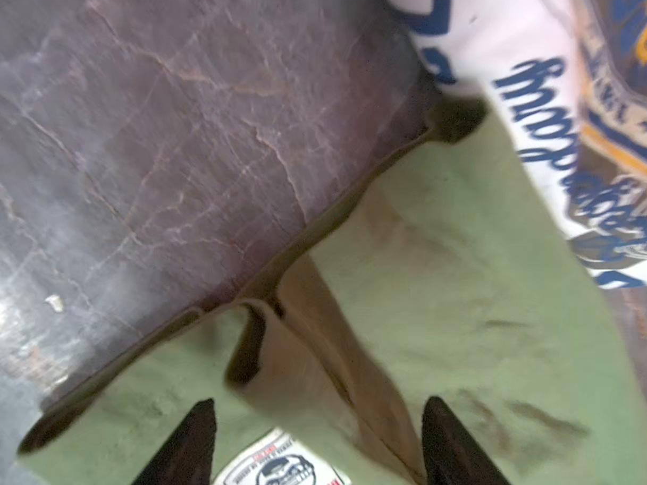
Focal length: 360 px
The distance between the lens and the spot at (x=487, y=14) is 11.0 cm.
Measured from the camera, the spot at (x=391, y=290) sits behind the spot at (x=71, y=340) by 3.2 cm.
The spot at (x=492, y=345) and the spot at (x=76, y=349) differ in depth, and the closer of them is the spot at (x=76, y=349).
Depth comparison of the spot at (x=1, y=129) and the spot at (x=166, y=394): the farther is the spot at (x=166, y=394).
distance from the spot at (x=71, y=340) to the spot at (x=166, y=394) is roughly 3.5 cm
